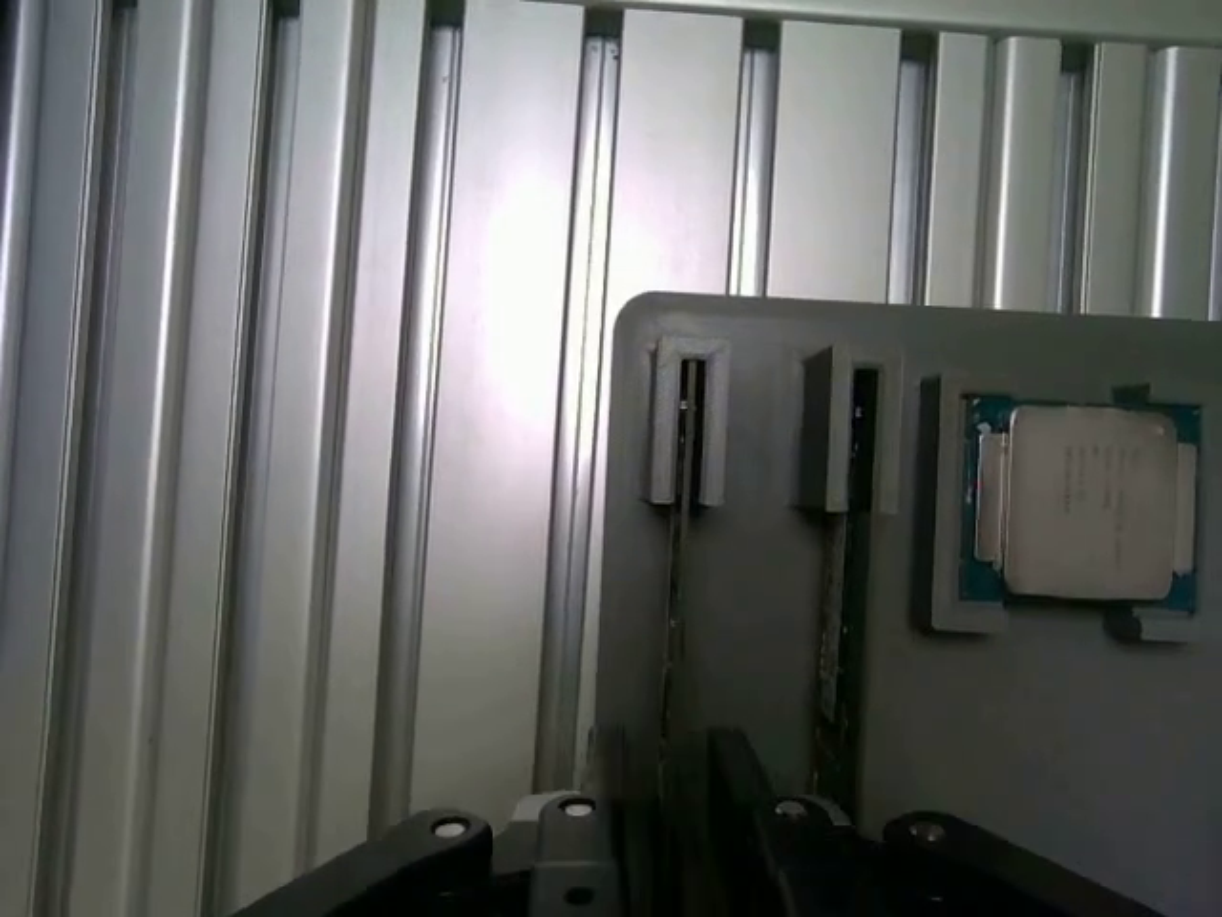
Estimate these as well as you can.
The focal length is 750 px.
the square silver chip depth value: 16 centimeters
the square silver chip physical width: 4 centimeters
